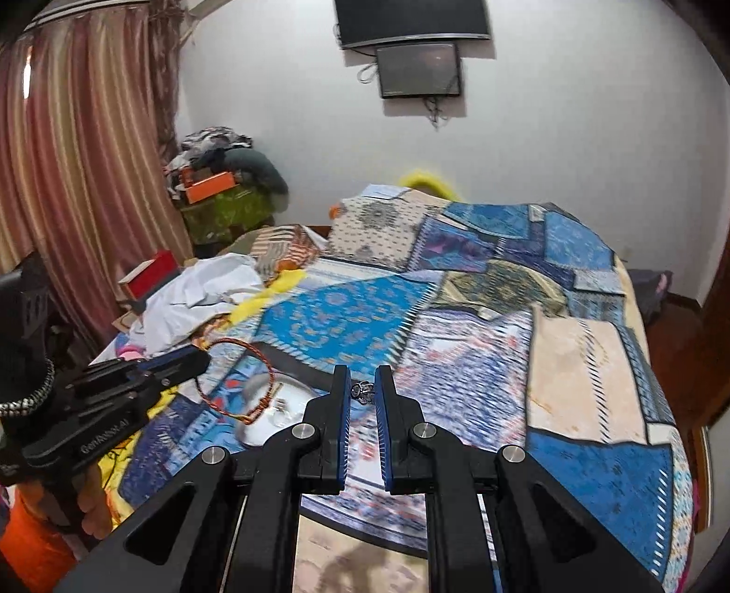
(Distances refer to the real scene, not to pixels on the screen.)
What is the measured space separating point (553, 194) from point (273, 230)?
1.380 meters

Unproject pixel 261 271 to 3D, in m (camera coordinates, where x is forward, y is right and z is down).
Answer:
(1.049, -0.392, -0.095)

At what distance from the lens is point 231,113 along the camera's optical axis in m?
1.510

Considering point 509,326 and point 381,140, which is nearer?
point 509,326

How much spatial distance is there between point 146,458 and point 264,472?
1.161ft

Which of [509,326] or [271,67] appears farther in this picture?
[271,67]

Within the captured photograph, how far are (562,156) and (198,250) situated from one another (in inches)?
86.35

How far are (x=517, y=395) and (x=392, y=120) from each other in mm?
1439

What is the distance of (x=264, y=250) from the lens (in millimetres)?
1128

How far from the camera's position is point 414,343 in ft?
1.202

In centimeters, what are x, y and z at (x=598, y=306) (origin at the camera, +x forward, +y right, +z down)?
(44.4, 47.7, 1.5)

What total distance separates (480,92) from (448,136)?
297 mm

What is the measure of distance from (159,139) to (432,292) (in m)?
2.136

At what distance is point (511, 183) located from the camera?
125.3 cm

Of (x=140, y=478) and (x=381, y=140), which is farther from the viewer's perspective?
(x=381, y=140)

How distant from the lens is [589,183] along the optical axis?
3.440 ft

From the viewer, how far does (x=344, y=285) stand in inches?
19.38

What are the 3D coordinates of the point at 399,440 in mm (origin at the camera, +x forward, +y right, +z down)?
(76, 10, 41)

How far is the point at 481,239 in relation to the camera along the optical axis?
0.686m

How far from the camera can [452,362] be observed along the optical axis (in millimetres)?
300

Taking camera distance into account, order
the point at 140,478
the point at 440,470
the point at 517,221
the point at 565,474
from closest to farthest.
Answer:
1. the point at 440,470
2. the point at 565,474
3. the point at 140,478
4. the point at 517,221

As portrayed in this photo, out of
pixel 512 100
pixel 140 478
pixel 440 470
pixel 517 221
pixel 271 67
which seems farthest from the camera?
pixel 271 67

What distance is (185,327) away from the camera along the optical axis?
688 mm
